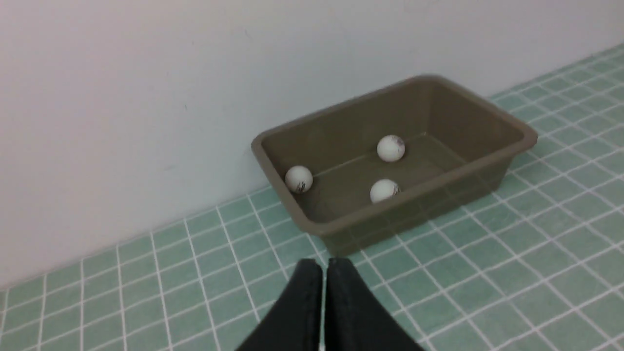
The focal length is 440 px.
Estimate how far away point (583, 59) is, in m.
0.824
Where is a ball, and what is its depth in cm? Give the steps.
Pixel: (391, 145)
Edges: (377, 148), (404, 148)
Size in pixels = 404 - 377 = 27 px
Actual size ≈ 4.0 cm
Distance = focal length × actual size / size in pixels = 440 × 4.0 / 27 = 65.2 cm
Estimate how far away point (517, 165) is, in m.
0.619
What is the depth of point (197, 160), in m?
0.599
